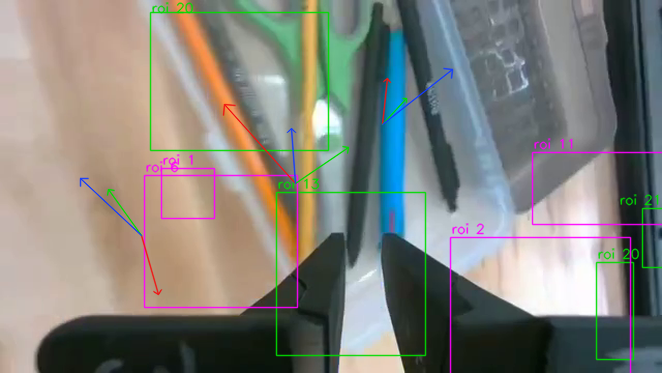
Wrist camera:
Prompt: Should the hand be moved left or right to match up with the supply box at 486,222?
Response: right

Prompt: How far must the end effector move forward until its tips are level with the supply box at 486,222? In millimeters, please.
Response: 88

